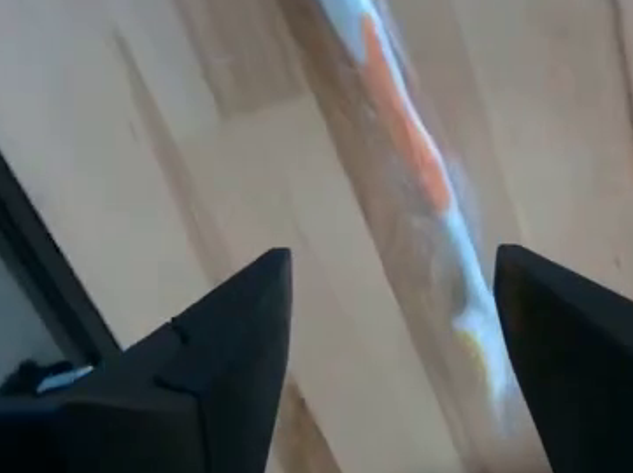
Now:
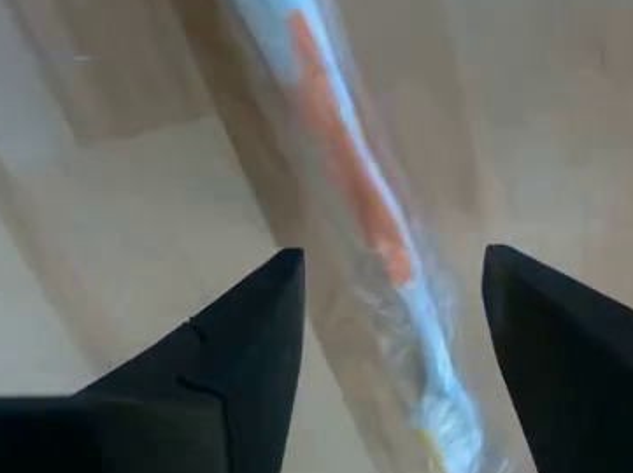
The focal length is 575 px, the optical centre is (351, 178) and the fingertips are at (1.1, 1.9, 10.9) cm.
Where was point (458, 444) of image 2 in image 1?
[492, 347]
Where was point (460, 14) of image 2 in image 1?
[469, 10]
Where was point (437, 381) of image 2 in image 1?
[474, 294]
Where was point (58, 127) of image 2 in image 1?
[210, 108]
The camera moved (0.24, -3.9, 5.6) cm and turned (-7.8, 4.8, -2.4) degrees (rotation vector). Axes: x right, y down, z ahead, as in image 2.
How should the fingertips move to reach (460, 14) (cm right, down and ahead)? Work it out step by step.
Match in image 1: (469, 10)
Lens distortion: small
Without the rotation = (469, 10) rotated by (7.8, -4.8, 2.4) degrees = (433, -71)
Parallax in y = -71 − 14 = -85 px
Pixels from centre = -71 − 178 = -249 px
Depth = (focal length × move down − pixels from centre × move ahead) / parallax = (575 × (-3.9) − (-249) × 5.6) / (-85) = (-2242.5 − (-1394.4)) / (-85) = -848.1 / (-85) = 10.0 cm
Right of the camera = (x − centre x) × depth / focal length = (460 − 351) × 10.0 / 575 = 1.9 cm
Down from the camera = (y − centre y) × depth / focal length = (14 − 178) × 10.0 / 575 = -2.9 cm
Offset = (right, down, depth) − fingertips = (1.9, -2.9, 10.0) − (1.1, 1.9, 10.9) = (0.8, -4.8, -0.9) cm
Would the fingertips close on that exact spot? no
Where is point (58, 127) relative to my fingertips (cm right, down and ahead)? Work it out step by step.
Match in image 1: (210, 108)
Lens distortion: small
Without the rotation = (210, 108) rotated by (7.8, -4.8, 2.4) degrees = (158, 17)
Parallax in y = 17 − 127 = -110 px
Pixels from centre = 17 − 178 = -161 px
Depth = (focal length × move down − pixels from centre × move ahead) / parallax = (575 × (-3.9) − (-161) × 5.6) / (-110) = (-2242.5 − (-901.6)) / (-110) = -1340.9 / (-110) = 12.2 cm
Right of the camera = (x − centre x) × depth / focal length = (58 − 351) × 12.2 / 575 = -6.2 cm
Down from the camera = (y − centre y) × depth / focal length = (127 − 178) × 12.2 / 575 = -1.1 cm
Offset = (right, down, depth) − fingertips = (-6.2, -1.1, 12.2) − (1.1, 1.9, 10.9) = (-7.3, -3.0, 1.3) cm
Would the fingertips close on that exact spot? no
